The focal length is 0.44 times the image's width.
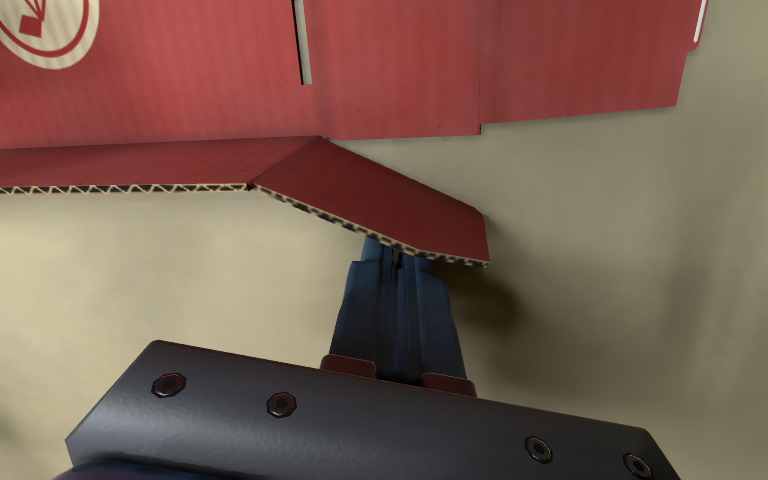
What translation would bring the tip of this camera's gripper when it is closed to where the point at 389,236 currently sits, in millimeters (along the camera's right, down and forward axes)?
(-2, -10, -47)

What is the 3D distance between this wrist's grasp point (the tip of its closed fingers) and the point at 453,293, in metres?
0.038

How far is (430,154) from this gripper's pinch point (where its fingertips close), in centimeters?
4.8

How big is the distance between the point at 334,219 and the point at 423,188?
0.184ft

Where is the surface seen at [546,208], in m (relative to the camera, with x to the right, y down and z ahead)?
(0.068, -0.013, 0.149)

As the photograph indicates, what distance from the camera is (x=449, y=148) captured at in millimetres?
148

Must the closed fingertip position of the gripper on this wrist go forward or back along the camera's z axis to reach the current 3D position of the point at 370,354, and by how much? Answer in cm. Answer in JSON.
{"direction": "back", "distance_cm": 7.0}

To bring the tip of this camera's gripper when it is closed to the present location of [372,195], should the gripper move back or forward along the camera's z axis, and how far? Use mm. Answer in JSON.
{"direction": "back", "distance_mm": 29}

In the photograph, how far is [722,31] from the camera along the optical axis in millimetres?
119

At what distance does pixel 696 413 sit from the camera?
16.8 centimetres

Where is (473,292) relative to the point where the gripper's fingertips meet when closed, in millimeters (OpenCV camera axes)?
(39, 16, 15)

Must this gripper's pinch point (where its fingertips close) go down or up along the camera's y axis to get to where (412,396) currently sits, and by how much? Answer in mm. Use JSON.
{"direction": "down", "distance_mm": 19}

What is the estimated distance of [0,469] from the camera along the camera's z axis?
1.019 feet

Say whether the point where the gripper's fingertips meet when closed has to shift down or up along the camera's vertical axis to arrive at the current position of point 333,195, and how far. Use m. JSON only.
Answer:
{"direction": "up", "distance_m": 0.023}

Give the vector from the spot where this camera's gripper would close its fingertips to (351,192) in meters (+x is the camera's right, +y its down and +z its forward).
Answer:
(-0.014, -0.025, -0.033)

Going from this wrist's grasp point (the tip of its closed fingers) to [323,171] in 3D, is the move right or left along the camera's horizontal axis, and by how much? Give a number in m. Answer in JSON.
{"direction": "left", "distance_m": 0.025}

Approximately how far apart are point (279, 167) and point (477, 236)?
0.241 ft

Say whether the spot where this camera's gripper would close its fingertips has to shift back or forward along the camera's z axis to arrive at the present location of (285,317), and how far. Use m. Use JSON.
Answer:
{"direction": "forward", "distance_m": 0.041}

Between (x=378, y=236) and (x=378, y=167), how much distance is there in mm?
51

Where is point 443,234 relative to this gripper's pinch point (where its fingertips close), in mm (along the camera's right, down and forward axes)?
(17, -11, -32)
